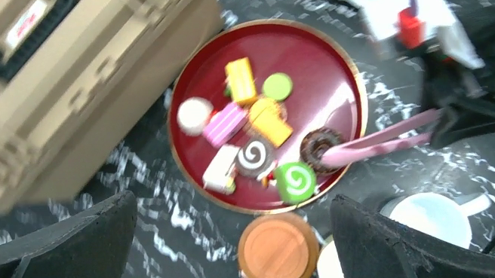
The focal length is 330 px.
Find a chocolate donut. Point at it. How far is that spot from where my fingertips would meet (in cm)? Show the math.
Where the fingertips would meet: at (231, 198), depth ≈ 14.9 cm
Chocolate donut: at (324, 137), depth ≈ 46.5 cm
Ahead = object depth − fingertip depth = 46.5 − 14.9 = 31.6 cm
Right of the fingertips ≈ 12.6 cm
Down from the fingertips ≈ -4.9 cm
Total distance = √(ahead² + right² + down²) = √(31.6² + 12.6² + (-4.9)²) = 34.4 cm
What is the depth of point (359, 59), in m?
0.51
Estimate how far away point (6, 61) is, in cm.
37.7
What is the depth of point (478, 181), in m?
0.45
